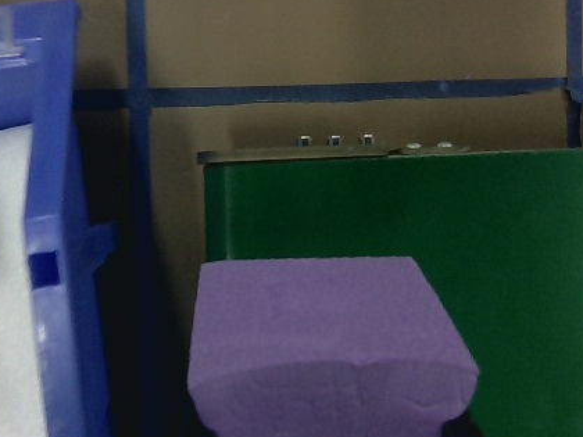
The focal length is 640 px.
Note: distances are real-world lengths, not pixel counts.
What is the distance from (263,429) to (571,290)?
20.4cm

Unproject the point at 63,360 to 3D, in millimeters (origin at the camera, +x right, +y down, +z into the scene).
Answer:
(-70, 43, 196)

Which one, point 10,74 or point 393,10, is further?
point 393,10

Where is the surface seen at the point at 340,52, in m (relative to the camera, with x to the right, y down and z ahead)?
(0.026, -0.089, 0.341)

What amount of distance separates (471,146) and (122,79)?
0.624 ft

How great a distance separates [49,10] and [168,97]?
2.99 inches

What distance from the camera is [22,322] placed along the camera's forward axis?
11.49 inches

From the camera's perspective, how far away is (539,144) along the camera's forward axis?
1.179 feet

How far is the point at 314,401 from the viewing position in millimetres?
135

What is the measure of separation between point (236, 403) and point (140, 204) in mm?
212

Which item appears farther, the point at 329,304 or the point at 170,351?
the point at 170,351

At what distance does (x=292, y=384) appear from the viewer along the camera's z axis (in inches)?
5.27

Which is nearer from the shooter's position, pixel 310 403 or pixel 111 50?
pixel 310 403

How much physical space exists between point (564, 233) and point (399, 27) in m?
0.138

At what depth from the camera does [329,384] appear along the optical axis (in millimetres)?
135

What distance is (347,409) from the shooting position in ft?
0.446

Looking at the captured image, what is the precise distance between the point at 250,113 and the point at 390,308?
20.2 cm

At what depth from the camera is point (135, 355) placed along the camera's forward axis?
1.094ft

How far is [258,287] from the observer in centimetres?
16.5

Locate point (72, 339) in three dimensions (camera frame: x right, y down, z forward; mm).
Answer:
(-67, 37, 196)

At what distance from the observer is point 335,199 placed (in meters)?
0.274

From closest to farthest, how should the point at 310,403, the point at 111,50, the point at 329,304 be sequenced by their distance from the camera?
1. the point at 310,403
2. the point at 329,304
3. the point at 111,50

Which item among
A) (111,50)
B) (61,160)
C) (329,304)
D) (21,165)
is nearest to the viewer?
(329,304)
